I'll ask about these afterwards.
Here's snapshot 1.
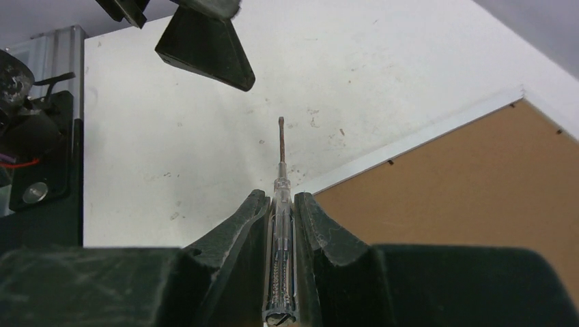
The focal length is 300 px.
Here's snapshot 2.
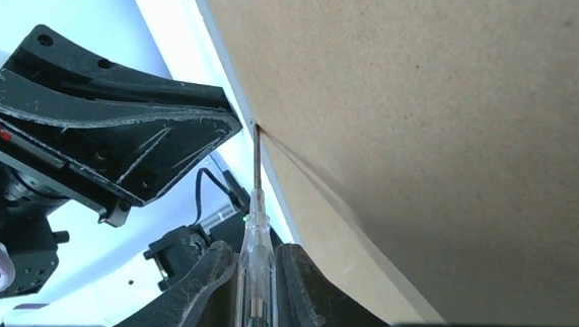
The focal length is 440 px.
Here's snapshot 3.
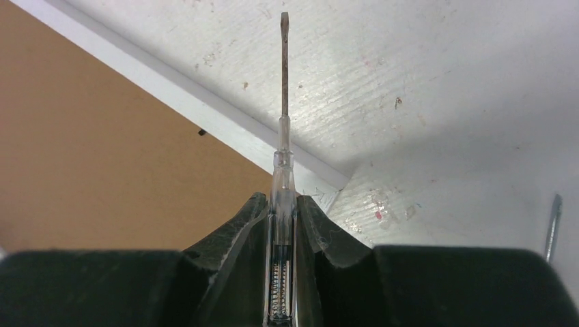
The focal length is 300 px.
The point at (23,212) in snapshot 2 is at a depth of 29.5 cm.
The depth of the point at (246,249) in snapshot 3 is 7.7 cm.
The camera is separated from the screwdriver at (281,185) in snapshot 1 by 14.6 cm.
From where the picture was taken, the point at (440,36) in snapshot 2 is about 7.4 cm away.
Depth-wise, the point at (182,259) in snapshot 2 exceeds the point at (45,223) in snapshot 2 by 22.9 cm.
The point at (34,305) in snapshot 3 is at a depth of 2.9 cm.
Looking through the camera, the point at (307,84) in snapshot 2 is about 13.7 cm away.
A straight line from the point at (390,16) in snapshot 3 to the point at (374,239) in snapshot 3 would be 14.1 cm long.
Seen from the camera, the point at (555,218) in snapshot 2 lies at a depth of 6.9 cm.
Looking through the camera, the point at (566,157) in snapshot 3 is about 15.2 cm away.
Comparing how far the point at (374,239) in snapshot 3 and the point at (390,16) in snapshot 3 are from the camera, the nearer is the point at (390,16) in snapshot 3.
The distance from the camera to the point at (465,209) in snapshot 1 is 31.2 cm.
